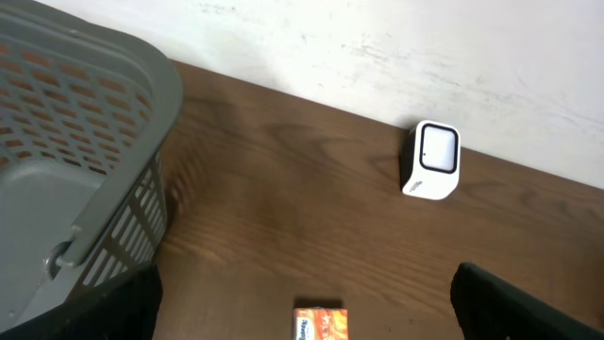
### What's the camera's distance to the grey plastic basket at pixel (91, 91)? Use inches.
13.2in, roughly.

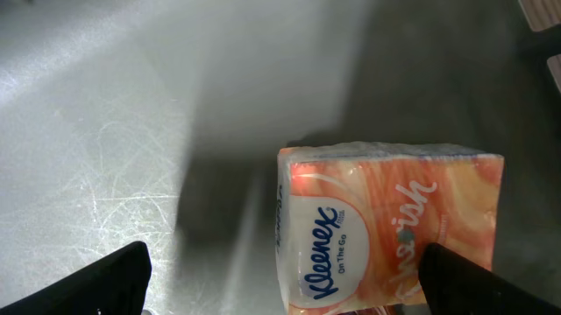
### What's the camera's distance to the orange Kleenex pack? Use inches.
3.4in, roughly.

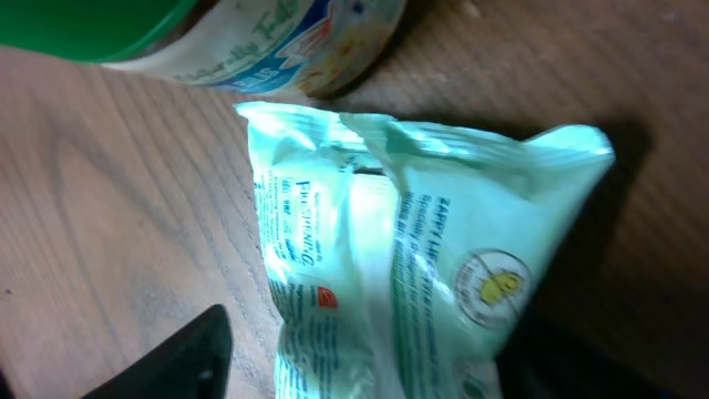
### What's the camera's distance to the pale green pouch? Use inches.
2.6in, roughly.

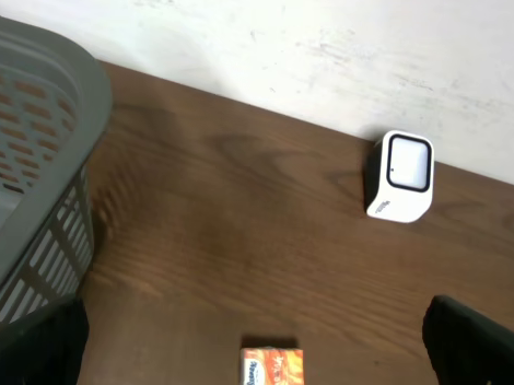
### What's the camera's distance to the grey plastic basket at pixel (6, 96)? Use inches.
12.6in, roughly.

